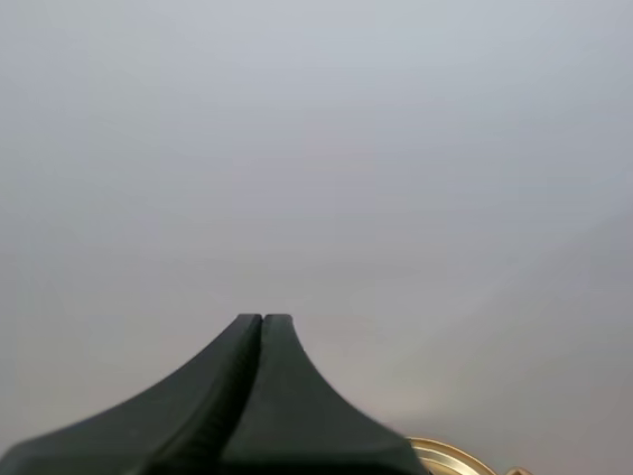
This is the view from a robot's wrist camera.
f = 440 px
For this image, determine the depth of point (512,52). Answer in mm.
384 mm
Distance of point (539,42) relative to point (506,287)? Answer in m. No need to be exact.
0.23 m
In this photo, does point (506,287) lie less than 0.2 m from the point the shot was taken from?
no
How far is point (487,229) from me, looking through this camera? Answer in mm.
427 mm
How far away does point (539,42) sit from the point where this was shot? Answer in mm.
382 mm
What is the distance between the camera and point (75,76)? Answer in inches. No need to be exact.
15 in
